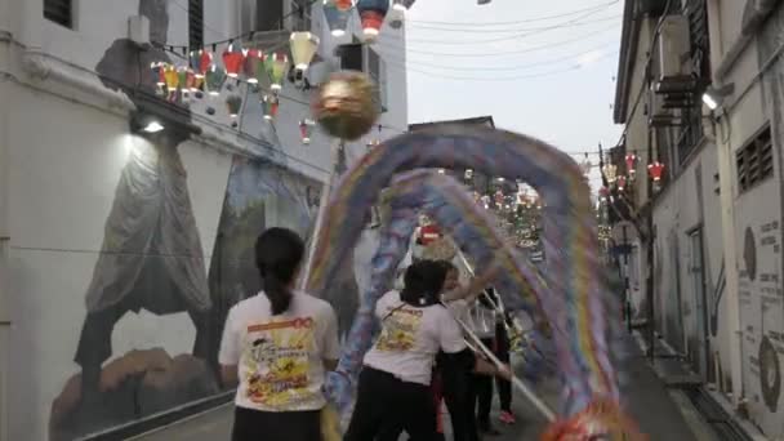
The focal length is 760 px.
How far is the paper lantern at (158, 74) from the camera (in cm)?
859.8
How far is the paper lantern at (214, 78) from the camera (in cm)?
911.7
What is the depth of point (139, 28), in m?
8.391
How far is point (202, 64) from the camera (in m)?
8.852
